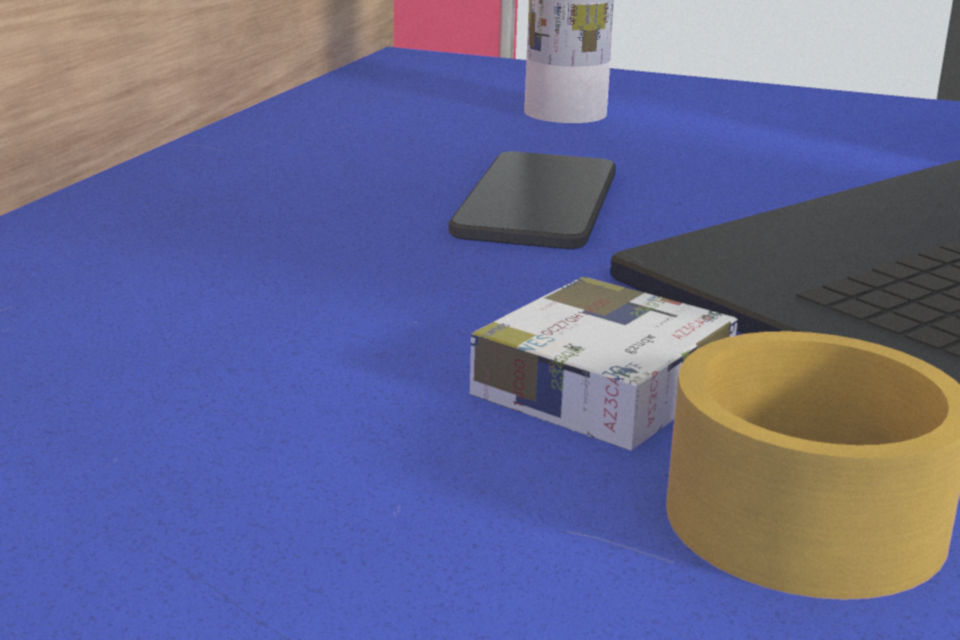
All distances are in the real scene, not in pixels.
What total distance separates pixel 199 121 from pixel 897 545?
61.5 centimetres

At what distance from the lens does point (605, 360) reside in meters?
0.477

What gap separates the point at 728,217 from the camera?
72.7 centimetres

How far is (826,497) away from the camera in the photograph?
0.375 m

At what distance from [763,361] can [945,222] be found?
0.293 metres

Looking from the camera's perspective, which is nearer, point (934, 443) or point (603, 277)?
point (934, 443)

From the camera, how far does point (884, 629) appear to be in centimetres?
37.5

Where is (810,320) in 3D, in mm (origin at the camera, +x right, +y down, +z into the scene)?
(142, 0, 559)

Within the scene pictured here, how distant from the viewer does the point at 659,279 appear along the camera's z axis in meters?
0.605

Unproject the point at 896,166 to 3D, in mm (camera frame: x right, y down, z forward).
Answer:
(268, -99, 835)

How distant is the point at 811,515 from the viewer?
14.91 inches

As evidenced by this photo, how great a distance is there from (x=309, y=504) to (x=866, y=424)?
0.632 feet

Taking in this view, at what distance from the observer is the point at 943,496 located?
387 mm

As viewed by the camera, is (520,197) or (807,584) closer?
(807,584)

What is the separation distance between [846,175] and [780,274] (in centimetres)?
23.1

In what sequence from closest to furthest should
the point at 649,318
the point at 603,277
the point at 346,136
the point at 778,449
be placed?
the point at 778,449 < the point at 649,318 < the point at 603,277 < the point at 346,136

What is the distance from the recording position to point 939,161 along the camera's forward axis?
0.849 meters

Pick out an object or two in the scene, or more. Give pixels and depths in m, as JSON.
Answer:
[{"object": "box", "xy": [593, 359], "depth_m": 0.478}]
